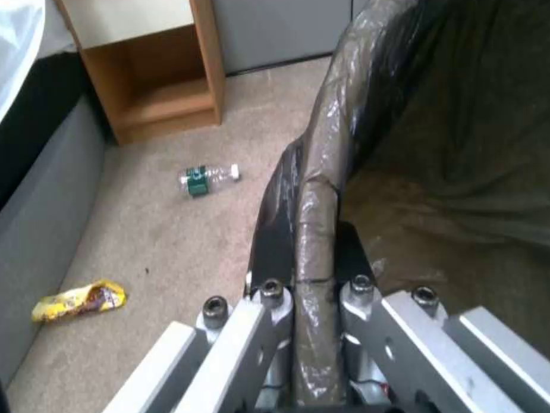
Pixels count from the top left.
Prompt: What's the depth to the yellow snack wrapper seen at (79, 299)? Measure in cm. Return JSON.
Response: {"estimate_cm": 66.5}

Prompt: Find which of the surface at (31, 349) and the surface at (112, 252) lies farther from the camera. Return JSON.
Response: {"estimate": "surface at (112, 252)"}

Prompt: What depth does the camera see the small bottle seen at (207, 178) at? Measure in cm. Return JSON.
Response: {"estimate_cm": 83.3}

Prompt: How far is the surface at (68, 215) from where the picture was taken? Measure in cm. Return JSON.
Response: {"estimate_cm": 78.1}

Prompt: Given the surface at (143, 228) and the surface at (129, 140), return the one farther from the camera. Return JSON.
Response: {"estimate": "surface at (129, 140)"}

